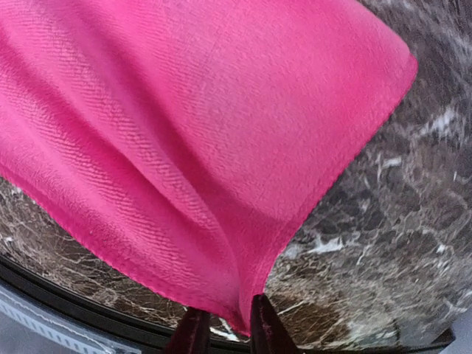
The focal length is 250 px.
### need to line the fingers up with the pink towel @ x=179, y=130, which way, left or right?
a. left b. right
a

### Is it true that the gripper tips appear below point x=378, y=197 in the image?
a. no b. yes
b

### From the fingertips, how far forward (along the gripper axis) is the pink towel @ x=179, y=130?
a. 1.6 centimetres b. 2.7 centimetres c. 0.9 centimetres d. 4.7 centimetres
b

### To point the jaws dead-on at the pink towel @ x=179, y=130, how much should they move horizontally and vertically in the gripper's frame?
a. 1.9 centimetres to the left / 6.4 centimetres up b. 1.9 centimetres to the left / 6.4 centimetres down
a

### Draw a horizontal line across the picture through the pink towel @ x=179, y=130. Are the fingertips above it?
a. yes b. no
b

